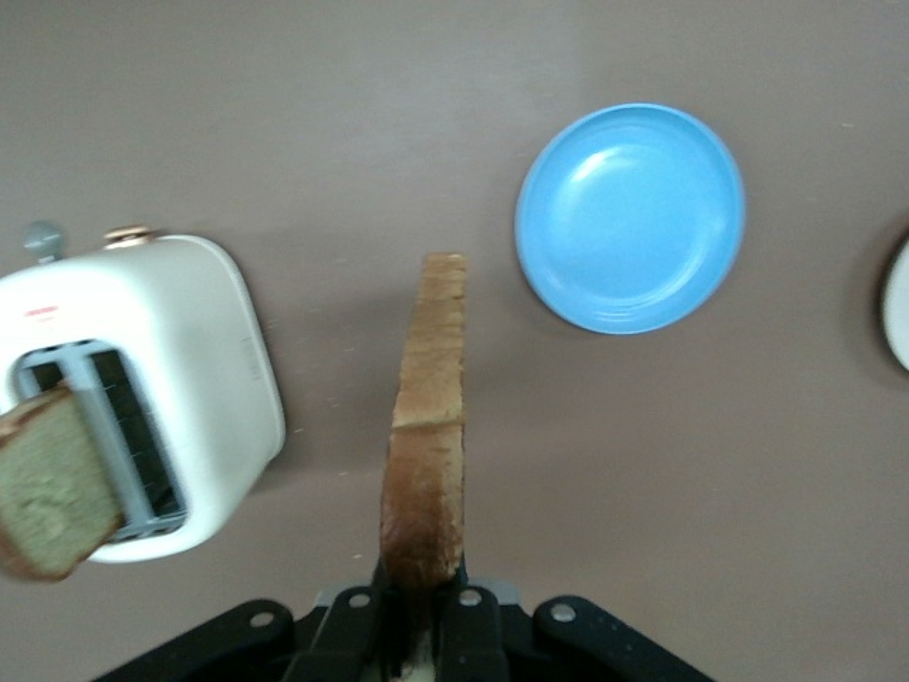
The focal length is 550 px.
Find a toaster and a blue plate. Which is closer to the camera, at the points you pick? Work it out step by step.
Toaster: at (144, 320), depth ≈ 35.4 cm
Blue plate: at (629, 223), depth ≈ 49.7 cm
Comparison: 35.4 < 49.7
Closer: toaster
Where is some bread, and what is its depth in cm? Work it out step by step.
Position in the image: (58, 500)
Edges: (61, 387), (61, 578)
Apparent size = 578 - 387 = 191 px
Actual size ≈ 12.3 cm
Depth = focal length · actual size / apparent size = 550 · 12.3 / 191 = 35.4 cm
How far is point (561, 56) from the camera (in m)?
0.463
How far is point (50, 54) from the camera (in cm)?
45.2
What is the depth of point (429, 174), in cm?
48.7
